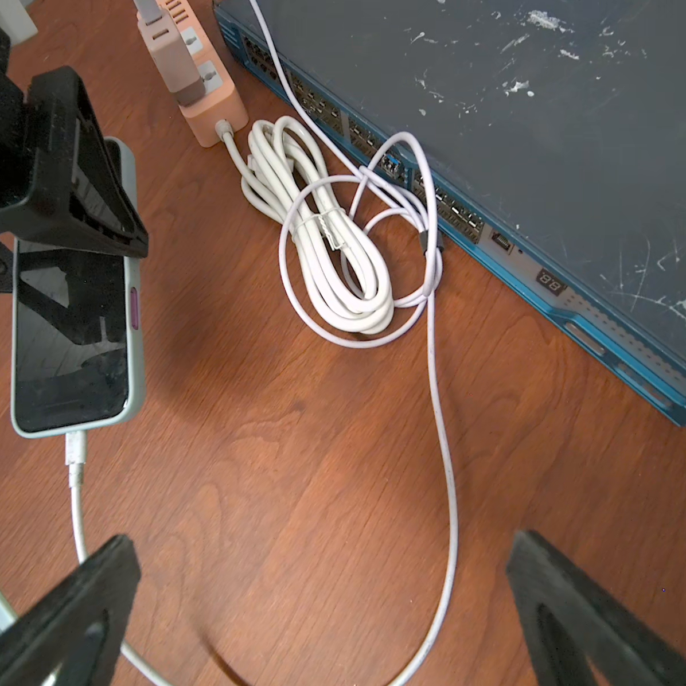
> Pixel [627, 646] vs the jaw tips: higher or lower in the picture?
Lower.
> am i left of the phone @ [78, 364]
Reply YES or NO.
NO.
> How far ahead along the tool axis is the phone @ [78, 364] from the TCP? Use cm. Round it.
11 cm.
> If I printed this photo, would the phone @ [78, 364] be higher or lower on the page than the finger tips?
Higher.
